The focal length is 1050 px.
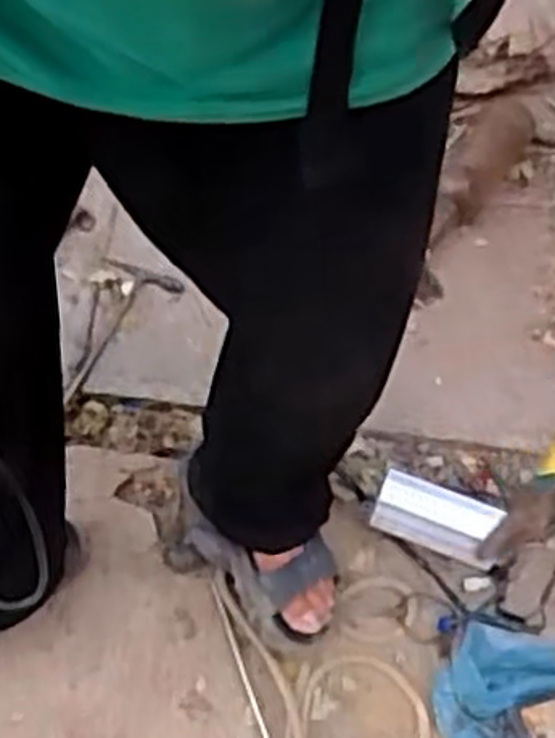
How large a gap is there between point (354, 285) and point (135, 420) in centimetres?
65.2

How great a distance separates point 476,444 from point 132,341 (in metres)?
0.454

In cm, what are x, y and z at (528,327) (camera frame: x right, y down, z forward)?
(33.4, -5.4, 141.9)

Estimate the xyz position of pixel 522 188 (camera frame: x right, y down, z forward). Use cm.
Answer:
(34.7, -25.3, 153.1)

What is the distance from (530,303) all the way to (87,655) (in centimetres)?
75.1

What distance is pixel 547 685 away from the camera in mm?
1110

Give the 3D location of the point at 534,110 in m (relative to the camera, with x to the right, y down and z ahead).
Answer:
(0.372, -0.372, 1.572)

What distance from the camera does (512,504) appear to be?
125.1cm

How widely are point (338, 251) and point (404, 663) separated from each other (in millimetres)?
607

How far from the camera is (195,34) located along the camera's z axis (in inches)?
20.17

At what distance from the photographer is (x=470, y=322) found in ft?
4.657

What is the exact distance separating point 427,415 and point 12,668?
59.0 centimetres

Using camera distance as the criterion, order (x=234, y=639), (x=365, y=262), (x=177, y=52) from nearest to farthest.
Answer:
(x=177, y=52), (x=365, y=262), (x=234, y=639)

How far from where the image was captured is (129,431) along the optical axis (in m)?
1.299

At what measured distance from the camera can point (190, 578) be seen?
3.844 feet

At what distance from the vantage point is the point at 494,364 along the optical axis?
1387 mm

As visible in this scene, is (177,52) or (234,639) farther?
(234,639)

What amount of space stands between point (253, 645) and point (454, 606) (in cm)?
23.3

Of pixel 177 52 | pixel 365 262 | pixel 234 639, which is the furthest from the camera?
pixel 234 639

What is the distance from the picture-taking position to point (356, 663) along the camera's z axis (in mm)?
1136

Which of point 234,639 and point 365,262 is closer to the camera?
point 365,262

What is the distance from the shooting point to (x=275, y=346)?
2.473 ft
